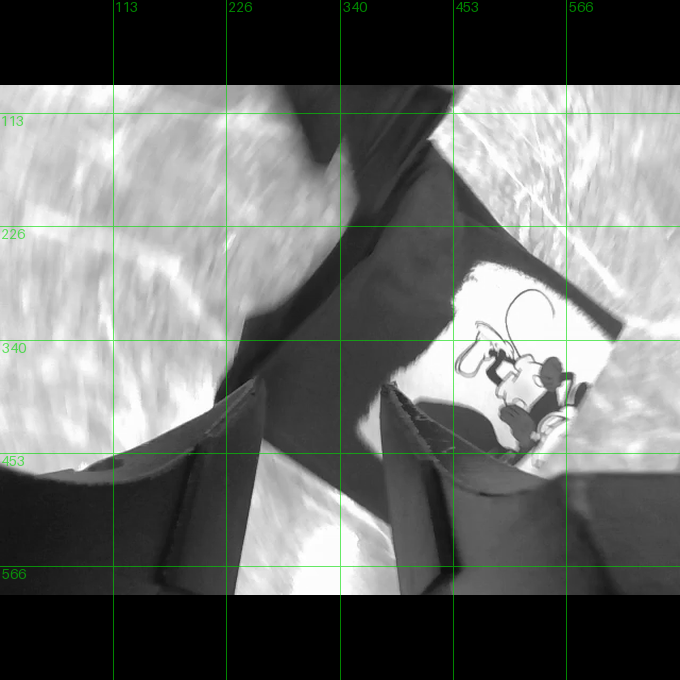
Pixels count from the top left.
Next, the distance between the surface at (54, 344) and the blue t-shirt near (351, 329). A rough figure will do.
About 190 mm.
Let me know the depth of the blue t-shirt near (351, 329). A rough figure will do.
Estimated at 269 mm.
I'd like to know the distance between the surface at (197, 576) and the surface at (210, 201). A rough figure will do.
I get 261 mm.
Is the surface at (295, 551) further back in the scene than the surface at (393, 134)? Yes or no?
Yes
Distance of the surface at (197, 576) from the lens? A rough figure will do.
Maybe 82 mm.
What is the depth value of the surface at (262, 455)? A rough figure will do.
Its depth is about 282 mm.
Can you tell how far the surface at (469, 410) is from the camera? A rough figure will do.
Roughly 273 mm from the viewpoint.
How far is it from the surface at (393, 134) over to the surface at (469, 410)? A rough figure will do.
approx 173 mm
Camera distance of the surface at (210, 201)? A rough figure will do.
Its depth is about 290 mm.
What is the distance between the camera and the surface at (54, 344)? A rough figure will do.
The depth is 263 mm.
